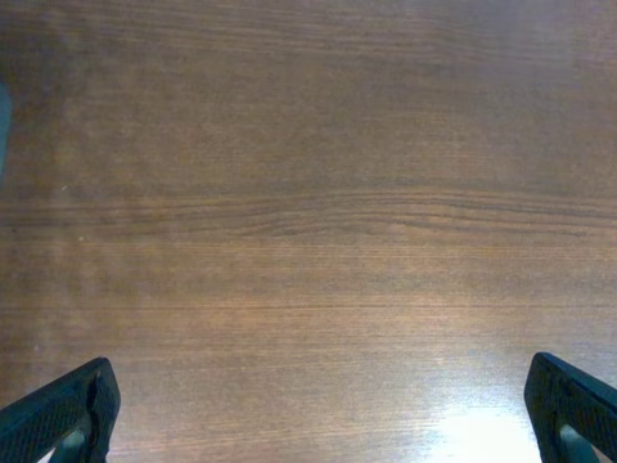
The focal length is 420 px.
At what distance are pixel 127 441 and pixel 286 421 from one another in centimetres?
12.4

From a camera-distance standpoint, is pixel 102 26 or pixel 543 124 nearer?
pixel 102 26

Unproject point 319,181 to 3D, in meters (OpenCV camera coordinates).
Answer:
(0.010, -0.044, 0.375)

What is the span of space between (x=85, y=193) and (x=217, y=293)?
0.456ft

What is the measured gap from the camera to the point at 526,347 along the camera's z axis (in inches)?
14.57

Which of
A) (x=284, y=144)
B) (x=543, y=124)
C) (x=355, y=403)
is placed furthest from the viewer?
(x=543, y=124)

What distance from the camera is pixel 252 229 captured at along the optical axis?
0.363m

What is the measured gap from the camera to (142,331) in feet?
1.125

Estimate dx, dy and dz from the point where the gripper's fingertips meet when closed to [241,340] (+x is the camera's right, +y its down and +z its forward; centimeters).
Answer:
(-5.8, 5.6, 25.4)

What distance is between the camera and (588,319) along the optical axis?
1.244 ft

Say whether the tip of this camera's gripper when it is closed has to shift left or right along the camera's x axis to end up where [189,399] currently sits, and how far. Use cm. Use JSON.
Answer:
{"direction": "left", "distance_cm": 9.8}

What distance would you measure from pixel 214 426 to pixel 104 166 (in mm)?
234

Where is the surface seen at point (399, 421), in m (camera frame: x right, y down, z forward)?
(0.077, 0.161, 0.351)

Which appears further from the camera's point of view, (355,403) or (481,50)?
(481,50)

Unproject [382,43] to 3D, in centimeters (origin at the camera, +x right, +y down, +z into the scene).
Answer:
(7.2, -18.3, 40.2)

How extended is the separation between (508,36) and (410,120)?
145 millimetres

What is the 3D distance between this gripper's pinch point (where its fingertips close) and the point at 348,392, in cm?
27.7

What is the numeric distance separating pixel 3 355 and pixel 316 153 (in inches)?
11.83

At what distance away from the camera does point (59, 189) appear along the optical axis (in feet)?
1.160

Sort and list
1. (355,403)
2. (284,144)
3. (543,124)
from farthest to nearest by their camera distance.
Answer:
(543,124) → (284,144) → (355,403)

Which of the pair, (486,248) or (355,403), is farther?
(486,248)

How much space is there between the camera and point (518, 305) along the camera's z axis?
1.231 feet

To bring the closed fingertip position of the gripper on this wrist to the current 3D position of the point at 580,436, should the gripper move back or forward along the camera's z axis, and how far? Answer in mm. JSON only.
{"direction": "back", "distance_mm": 20}

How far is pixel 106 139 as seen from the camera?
363 millimetres

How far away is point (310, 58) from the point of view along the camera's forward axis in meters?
0.392

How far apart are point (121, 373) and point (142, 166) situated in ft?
0.561

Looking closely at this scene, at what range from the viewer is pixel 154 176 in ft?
1.189
